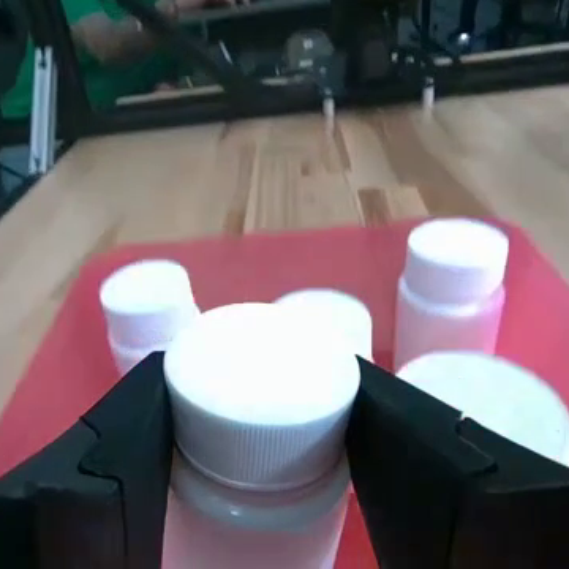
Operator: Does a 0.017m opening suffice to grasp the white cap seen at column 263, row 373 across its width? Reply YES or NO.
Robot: NO
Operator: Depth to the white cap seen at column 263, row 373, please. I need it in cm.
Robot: 8.9
